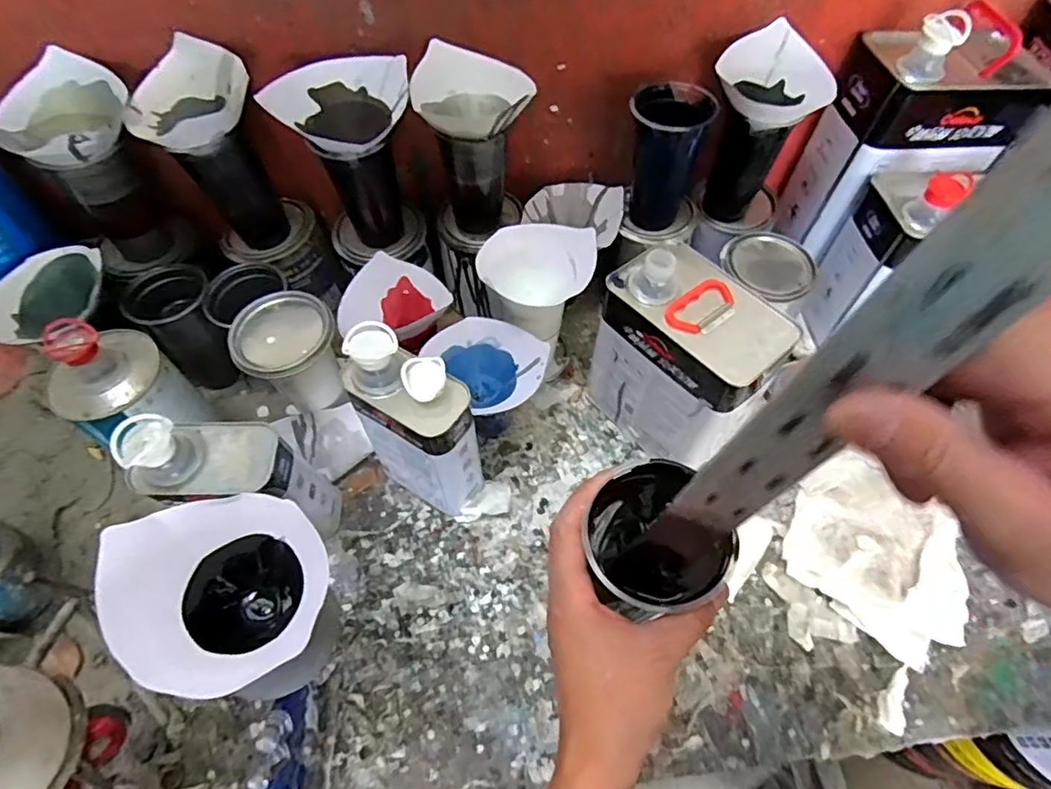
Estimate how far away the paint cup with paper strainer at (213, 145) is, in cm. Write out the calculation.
Edges: (139, 84), (289, 233)
Physical size ≈ 21.9 cm
Size in the image = √((289 − 139)² + (233 − 84)²) = 211 px
Focal length ≈ 580 px
Depth = focal length × physical size / size in the image = 580 × 21.9 / 211 = 60.2 cm
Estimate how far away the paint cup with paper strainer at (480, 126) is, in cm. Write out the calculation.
Edges: (507, 63), (460, 230)
Physical size ≈ 18.4 cm
Size in the image = √((507 − 460)² + (230 − 63)²) = 173 px
Depth = focal length × physical size / size in the image = 580 × 18.4 / 173 = 61.7 cm
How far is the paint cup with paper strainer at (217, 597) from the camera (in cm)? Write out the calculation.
Edges: (95, 608), (338, 608)
Physical size ≈ 15.8 cm
Size in the image = 338 − 95 = 243 px
Depth = focal length × physical size / size in the image = 580 × 15.8 / 243 = 37.7 cm
